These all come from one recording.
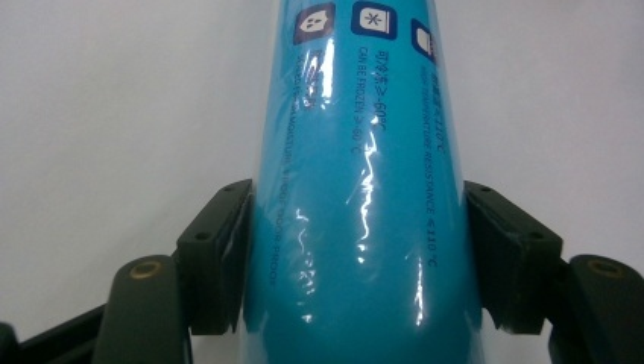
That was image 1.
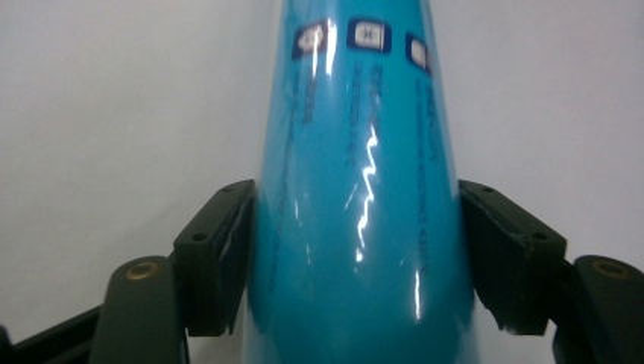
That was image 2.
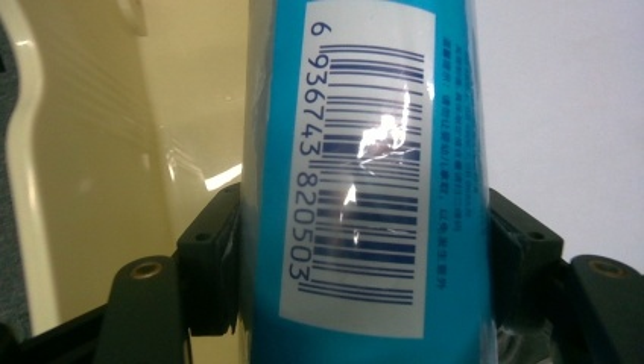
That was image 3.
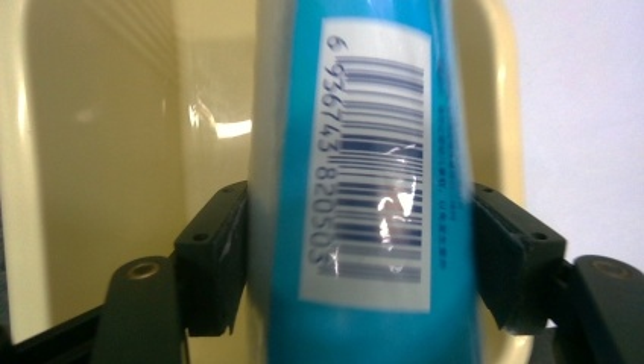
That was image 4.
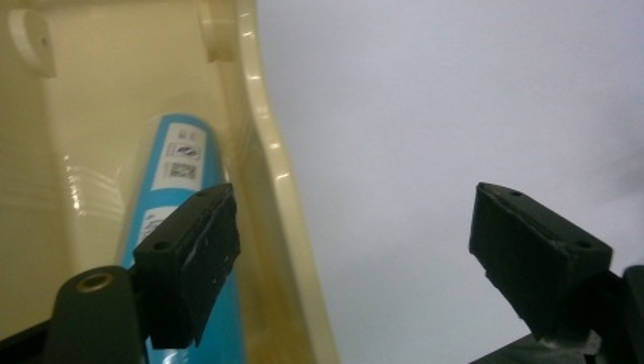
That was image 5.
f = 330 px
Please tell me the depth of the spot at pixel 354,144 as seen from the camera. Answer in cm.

33.3 cm

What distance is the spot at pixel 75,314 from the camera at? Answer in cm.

5.5 cm

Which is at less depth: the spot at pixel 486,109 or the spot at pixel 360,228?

the spot at pixel 360,228

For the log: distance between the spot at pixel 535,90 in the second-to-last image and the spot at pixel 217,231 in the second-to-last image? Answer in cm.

33.9 cm

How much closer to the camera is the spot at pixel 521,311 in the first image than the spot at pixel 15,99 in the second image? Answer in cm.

5.9 cm

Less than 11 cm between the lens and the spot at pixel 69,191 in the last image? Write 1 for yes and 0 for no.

0

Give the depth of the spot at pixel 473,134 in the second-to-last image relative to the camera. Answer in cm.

13.2 cm

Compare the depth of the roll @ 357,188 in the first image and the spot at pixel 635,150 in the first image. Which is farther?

the spot at pixel 635,150 in the first image

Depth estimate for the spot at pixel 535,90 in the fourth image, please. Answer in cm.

30.8 cm

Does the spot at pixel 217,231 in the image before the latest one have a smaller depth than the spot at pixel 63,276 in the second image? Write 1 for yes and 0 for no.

1

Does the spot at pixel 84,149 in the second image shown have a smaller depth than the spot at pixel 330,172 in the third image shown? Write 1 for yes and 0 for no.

0

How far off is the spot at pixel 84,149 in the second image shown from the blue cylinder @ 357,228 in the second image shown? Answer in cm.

11.3 cm

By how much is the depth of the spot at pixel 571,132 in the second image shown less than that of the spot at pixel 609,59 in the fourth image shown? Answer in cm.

15.6 cm

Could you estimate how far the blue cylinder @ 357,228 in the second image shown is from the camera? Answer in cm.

6.6 cm

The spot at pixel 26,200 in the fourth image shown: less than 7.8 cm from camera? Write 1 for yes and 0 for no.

0

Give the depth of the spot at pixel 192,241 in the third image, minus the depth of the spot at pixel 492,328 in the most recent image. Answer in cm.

-27.3 cm

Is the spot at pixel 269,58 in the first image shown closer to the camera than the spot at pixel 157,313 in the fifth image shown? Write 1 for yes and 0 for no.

0

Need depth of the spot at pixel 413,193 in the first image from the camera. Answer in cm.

6.6 cm

